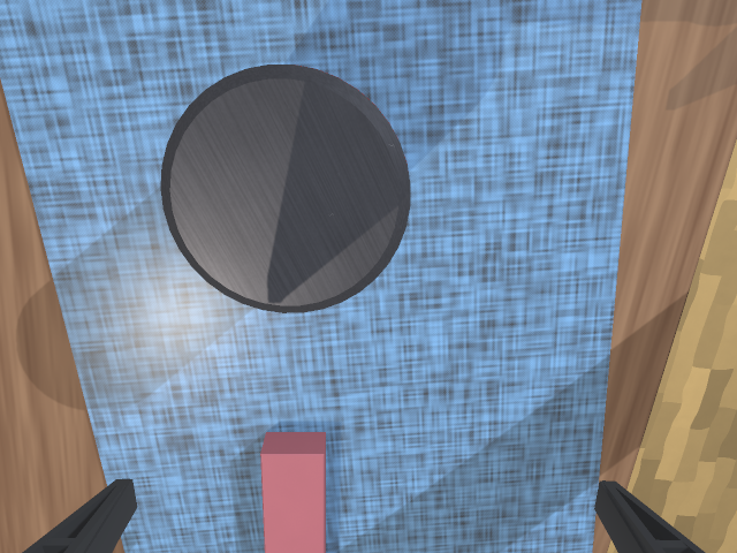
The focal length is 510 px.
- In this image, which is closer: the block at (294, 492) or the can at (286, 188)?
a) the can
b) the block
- a)
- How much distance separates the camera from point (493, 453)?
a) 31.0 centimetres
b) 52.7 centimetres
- a)
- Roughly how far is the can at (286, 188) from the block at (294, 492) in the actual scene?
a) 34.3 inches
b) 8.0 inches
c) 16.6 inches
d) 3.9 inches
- b)
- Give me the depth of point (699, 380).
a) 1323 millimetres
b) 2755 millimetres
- a)
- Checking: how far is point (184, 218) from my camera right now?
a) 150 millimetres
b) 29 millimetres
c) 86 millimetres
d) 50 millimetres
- a)
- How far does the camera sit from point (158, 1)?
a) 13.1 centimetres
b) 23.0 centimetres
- b)
